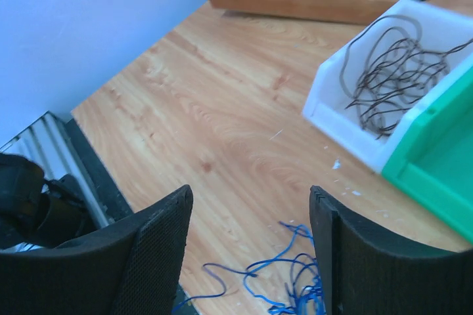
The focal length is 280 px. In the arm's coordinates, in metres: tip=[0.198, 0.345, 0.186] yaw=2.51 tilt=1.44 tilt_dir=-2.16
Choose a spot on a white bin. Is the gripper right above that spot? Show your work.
White bin: pixel (450, 27)
Spot straight below the gripper: (303, 263)
Gap right in the image ≈ 0.189 m
Gap up in the image ≈ 0.220 m
Image right, in the arm's axes = (cos(yaw), sin(yaw)) = (cos(2.51), sin(2.51)) = (-0.807, 0.590)
Image up, in the arm's axes = (-sin(yaw), cos(yaw)) = (-0.590, -0.807)
Move = gap right × image right + gap up × image up = 0.189 × (-0.807, 0.590) + 0.220 × (-0.590, -0.807) = (-0.282, -0.066) m
Target = tip + move = (0.198, 0.345) + (-0.282, -0.066) = (-0.084, 0.279) m
Length of the move = √((-0.282)² + (-0.066)²) = 0.290 m
Lined up (within 0.02 m)? 0.290 ≥ 0.02, so no
